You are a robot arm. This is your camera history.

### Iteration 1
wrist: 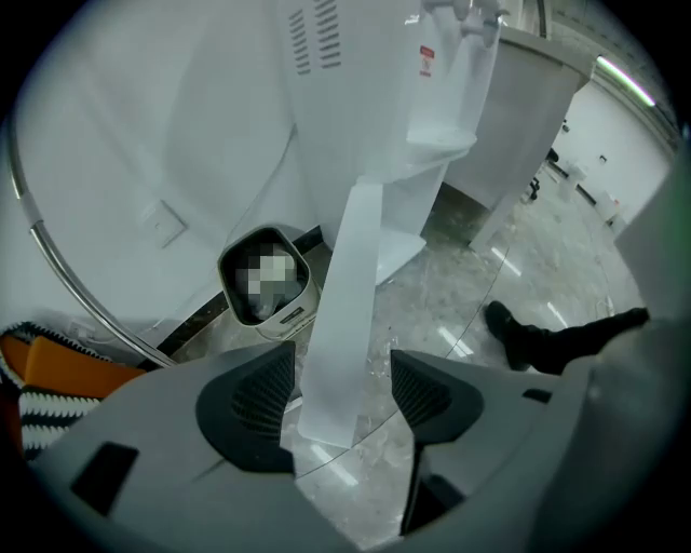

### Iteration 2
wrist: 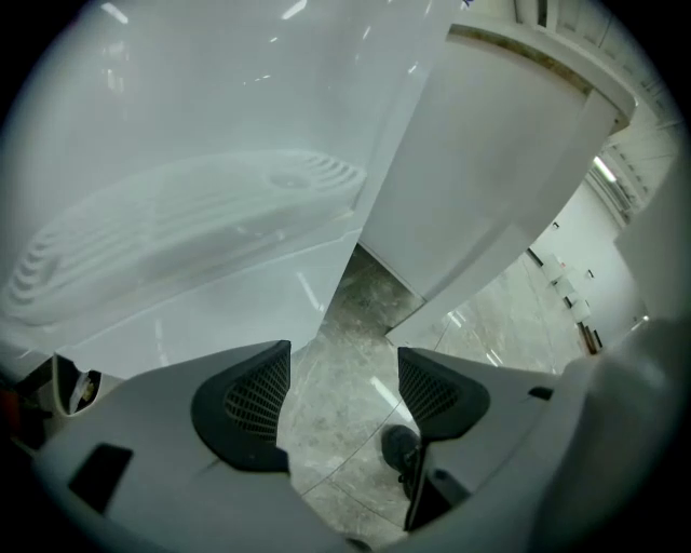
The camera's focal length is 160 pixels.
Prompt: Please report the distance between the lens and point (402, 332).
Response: ~482 mm

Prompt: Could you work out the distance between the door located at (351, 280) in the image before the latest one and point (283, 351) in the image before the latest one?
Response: ~91 mm

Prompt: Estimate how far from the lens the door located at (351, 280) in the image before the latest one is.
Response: ~152 mm

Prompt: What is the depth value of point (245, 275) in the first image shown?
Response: ~386 mm

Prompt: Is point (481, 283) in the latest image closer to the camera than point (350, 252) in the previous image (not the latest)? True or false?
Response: false

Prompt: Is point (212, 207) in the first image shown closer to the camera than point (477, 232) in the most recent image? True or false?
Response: false

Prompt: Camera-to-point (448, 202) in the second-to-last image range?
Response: ~793 mm

